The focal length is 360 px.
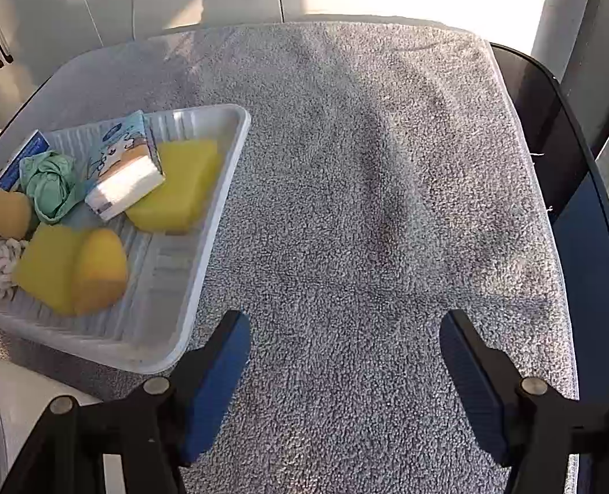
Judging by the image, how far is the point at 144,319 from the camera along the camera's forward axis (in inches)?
7.81

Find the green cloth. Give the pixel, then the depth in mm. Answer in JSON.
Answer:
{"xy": [50, 182], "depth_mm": 237}

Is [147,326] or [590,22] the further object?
[590,22]

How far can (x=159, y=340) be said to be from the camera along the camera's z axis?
0.19 m

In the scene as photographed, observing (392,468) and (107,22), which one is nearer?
(392,468)

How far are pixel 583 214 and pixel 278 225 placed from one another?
22.4 cm

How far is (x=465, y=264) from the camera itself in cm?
19.2

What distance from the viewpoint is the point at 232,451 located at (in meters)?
0.16

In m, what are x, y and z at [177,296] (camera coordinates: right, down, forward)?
(-0.077, 0.030, 0.204)

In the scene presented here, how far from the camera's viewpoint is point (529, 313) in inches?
6.68

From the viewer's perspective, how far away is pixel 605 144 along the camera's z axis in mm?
414

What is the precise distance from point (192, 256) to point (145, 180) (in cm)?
5.6

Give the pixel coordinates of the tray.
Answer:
[169,333]

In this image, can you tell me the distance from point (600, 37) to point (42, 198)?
654 mm

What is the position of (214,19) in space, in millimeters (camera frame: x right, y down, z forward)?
(-157, -363, 479)

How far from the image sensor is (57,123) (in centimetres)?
35.2

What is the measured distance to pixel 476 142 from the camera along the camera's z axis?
9.52 inches

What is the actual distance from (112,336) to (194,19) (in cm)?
51.8

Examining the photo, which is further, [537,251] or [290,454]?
[537,251]
